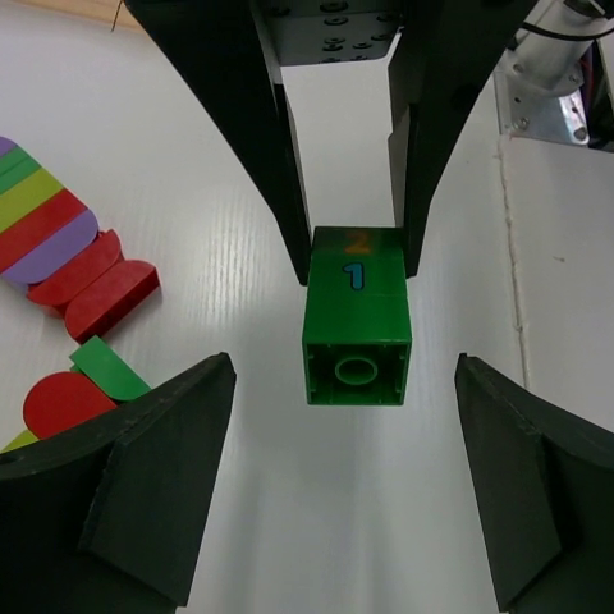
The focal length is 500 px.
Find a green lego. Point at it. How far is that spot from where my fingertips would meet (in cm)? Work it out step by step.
Where the fingertips would meet: pixel (343, 370), depth ≈ 14.9 cm
Green lego: pixel (356, 320), depth ≈ 15.1 cm
Forward = object depth - fingertip depth = 15.1 - 14.9 = 0.2 cm
Right of the fingertips ≈ 0.4 cm
Down from the fingertips ≈ -1.5 cm
Total distance = √(forward² + right² + down²) = √(0.2² + 0.4² + (-1.5)²) = 1.6 cm
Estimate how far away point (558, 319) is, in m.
0.397
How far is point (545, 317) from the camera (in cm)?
39.5
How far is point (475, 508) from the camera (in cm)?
33.3
